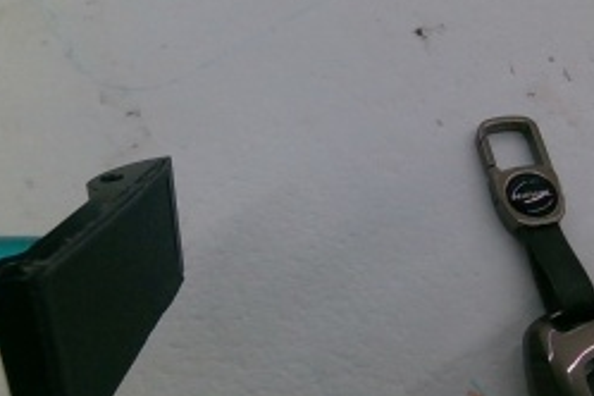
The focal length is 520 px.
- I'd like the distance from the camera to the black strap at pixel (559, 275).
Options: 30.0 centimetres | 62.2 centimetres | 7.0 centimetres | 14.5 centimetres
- 14.5 centimetres
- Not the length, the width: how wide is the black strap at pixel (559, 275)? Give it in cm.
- 1.3 centimetres.
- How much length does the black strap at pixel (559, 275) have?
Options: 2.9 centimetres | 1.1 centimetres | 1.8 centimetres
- 2.9 centimetres
